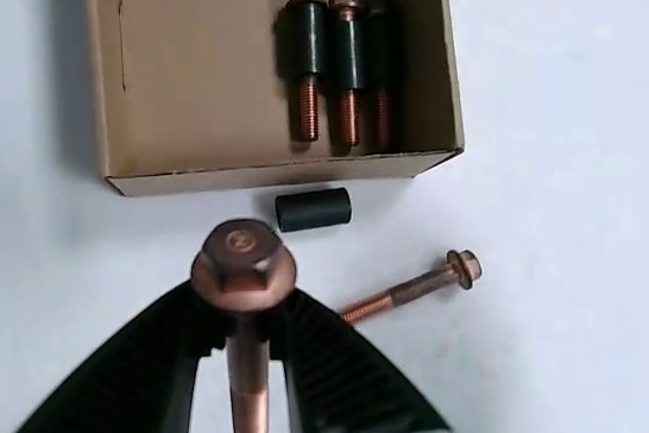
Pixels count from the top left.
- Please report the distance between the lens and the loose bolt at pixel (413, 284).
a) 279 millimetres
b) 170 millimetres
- a
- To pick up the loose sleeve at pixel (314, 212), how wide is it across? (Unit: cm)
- 1.8 centimetres
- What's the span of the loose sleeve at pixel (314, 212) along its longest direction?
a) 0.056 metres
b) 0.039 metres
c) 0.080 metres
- b
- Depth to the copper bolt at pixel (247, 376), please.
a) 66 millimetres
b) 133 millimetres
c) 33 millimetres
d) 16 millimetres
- b
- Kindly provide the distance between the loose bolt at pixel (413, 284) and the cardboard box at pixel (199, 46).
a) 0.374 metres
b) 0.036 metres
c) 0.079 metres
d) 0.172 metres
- d
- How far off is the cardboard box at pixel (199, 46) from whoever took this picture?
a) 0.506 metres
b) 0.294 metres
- b
